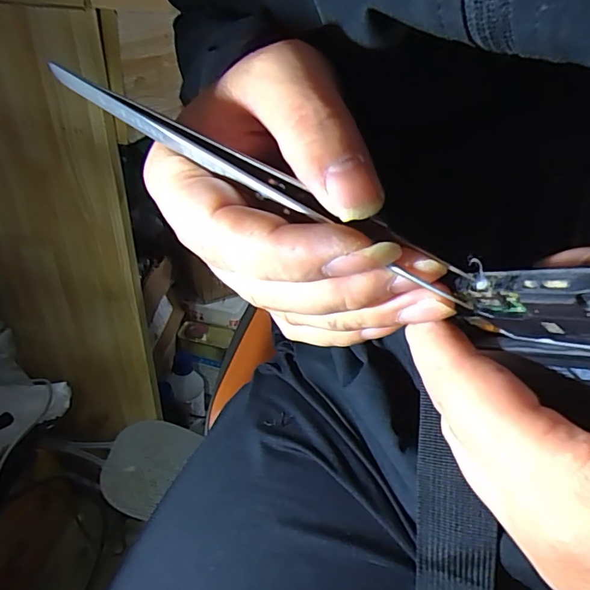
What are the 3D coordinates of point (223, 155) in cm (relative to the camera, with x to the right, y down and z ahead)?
(-2.2, -4.2, 14.0)

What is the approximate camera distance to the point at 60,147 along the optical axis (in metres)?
0.48

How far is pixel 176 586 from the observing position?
22.5 centimetres

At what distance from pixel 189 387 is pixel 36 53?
592 millimetres

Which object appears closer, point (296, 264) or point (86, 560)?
point (296, 264)

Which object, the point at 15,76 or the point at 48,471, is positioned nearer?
the point at 15,76

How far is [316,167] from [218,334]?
816 mm

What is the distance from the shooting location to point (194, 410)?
0.88 meters

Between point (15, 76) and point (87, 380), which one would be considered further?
point (87, 380)

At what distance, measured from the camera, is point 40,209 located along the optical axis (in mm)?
530

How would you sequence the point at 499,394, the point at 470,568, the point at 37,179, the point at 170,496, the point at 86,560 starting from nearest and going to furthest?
the point at 499,394
the point at 470,568
the point at 170,496
the point at 37,179
the point at 86,560

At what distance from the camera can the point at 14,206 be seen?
21.43 inches

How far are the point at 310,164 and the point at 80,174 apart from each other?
17.50 inches

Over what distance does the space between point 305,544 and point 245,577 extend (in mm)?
33

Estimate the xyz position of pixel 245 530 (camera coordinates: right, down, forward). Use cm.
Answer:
(-2.5, 12.0, 23.6)

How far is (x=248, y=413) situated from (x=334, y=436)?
0.06m

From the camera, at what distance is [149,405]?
678mm

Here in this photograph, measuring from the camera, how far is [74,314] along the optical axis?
2.006ft

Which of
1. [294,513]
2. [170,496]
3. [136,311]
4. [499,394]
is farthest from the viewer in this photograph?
[136,311]

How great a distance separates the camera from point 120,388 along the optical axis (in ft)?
2.17

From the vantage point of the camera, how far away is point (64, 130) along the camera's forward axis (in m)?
0.47

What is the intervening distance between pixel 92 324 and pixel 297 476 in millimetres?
447

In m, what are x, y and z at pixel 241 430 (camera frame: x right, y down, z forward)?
(-0.033, 0.082, 0.280)
